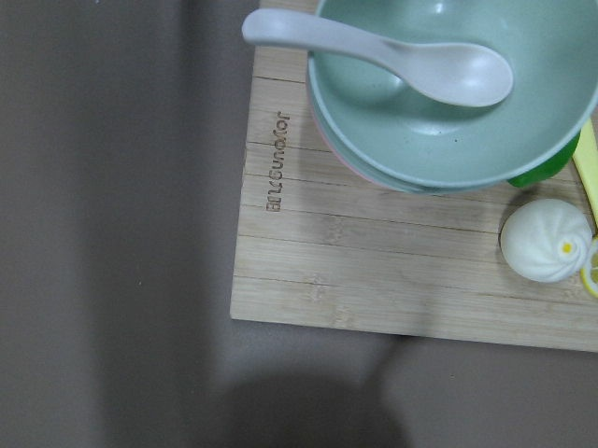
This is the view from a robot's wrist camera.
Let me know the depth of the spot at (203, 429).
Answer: 346 millimeters.
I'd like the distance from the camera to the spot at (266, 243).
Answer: 315 millimeters.
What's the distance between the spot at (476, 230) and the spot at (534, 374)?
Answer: 135 millimeters.
